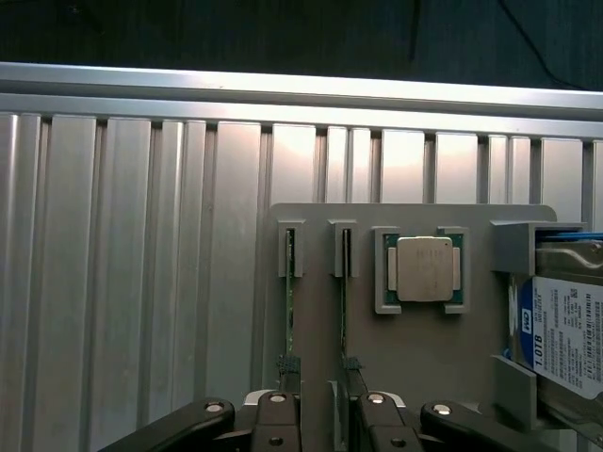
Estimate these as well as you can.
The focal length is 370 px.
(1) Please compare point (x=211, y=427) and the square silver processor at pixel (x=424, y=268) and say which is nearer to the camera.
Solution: point (x=211, y=427)
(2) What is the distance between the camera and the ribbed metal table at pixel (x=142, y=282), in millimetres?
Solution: 261 millimetres
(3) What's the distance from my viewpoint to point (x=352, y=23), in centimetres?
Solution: 114.1 centimetres
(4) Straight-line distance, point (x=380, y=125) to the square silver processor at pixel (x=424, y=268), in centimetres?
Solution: 10.8 centimetres
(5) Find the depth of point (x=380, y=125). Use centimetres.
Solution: 27.0 centimetres
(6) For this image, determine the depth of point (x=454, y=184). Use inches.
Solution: 10.6 inches
